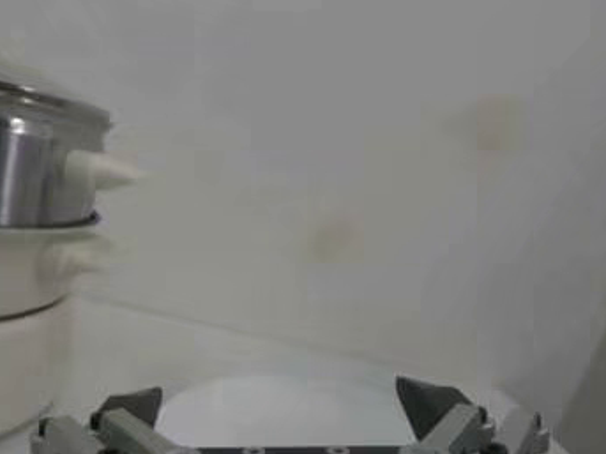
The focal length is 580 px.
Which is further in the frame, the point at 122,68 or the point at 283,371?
the point at 122,68

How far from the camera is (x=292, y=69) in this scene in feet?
2.333

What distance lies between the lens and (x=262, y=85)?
2.336 ft

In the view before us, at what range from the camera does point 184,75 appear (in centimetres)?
70.8

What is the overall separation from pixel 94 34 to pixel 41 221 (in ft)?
1.413

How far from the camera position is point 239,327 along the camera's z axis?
73.7 centimetres

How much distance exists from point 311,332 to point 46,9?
51.5cm

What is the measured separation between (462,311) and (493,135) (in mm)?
223

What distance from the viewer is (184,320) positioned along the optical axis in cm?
72.2

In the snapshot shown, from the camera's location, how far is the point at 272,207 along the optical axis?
72.5 cm

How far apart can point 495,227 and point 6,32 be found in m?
0.648

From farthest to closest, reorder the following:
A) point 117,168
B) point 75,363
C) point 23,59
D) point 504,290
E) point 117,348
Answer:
1. point 504,290
2. point 23,59
3. point 117,348
4. point 75,363
5. point 117,168

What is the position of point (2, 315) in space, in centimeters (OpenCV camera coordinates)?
(-18.4, 5.4, 33.9)

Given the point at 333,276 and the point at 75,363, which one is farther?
the point at 333,276

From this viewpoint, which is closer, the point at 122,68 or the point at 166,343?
the point at 166,343

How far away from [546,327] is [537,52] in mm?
342

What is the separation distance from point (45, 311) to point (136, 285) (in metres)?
0.349

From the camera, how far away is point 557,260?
761 millimetres

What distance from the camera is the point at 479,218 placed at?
74.7 centimetres

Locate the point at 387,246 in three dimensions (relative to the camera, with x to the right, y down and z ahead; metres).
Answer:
(0.104, 0.025, 0.741)

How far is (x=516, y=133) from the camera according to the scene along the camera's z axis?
2.425 ft

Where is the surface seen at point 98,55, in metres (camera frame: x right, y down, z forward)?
(-0.250, -0.208, 0.701)

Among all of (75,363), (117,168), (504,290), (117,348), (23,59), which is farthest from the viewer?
(504,290)
